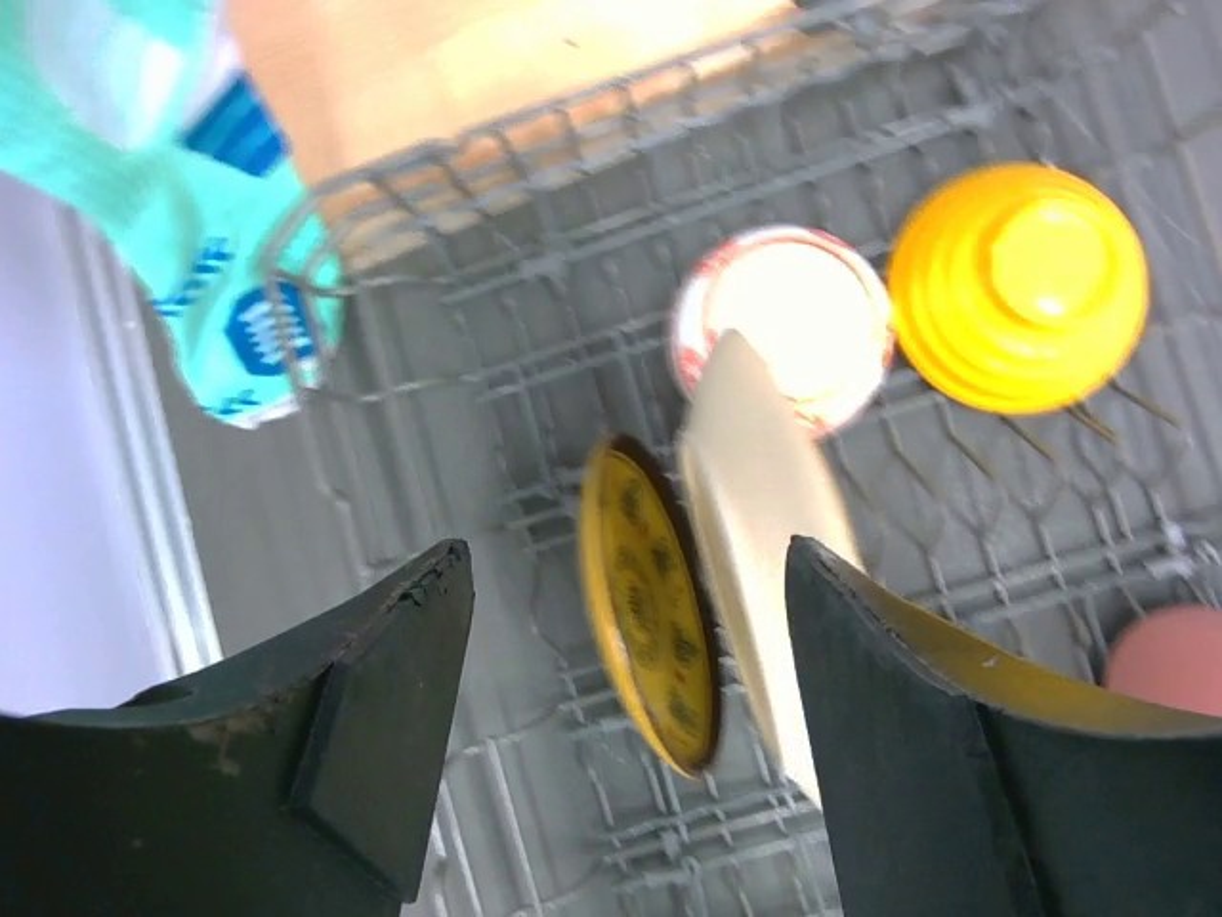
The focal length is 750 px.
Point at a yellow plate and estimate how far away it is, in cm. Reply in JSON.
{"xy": [652, 612], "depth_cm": 35.0}
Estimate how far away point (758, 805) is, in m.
0.393
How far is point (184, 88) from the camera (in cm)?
25.6
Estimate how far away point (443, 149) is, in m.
0.332
